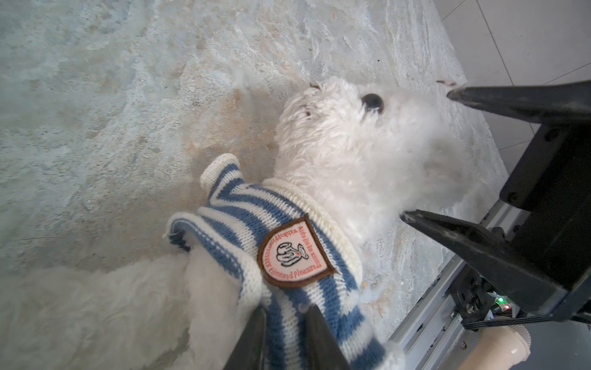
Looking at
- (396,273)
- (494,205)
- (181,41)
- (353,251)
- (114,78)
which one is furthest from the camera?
(494,205)

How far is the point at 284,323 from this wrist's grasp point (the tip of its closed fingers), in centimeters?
0.7

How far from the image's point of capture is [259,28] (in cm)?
25.4

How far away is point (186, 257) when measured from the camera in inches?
7.01

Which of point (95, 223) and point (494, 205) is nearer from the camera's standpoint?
point (95, 223)

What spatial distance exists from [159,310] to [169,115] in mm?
158

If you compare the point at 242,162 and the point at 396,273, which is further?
the point at 396,273

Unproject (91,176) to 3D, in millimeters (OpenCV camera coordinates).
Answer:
(-152, -15, 162)

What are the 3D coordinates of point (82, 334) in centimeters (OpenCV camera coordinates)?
(-14.3, 9.0, 14.4)

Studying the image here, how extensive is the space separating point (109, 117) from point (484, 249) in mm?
281

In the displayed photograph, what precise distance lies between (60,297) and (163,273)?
0.206 feet

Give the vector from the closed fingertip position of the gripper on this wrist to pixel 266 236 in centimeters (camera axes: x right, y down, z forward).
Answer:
(-0.9, -3.1, 1.5)

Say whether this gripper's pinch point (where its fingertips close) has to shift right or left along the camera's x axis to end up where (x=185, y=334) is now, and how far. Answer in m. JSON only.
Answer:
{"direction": "left", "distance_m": 0.080}

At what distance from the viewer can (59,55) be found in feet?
0.548

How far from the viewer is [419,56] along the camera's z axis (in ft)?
1.320

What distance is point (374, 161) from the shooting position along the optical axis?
128 millimetres

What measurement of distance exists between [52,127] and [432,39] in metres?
0.618

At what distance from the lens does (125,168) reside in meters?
0.172

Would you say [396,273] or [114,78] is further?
[396,273]

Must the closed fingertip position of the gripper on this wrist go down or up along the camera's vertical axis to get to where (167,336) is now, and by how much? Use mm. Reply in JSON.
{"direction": "down", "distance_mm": 52}

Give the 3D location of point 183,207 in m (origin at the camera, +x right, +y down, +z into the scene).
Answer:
(-0.091, 0.008, 0.185)

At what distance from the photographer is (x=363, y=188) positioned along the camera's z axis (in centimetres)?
12.8

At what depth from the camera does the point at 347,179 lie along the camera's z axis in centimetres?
12.6

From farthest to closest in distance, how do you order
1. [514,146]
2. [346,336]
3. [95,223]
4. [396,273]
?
[514,146], [396,273], [95,223], [346,336]

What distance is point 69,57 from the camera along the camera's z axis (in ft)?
0.557

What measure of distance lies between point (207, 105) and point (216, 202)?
111mm

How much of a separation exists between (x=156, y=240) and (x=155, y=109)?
0.110 m
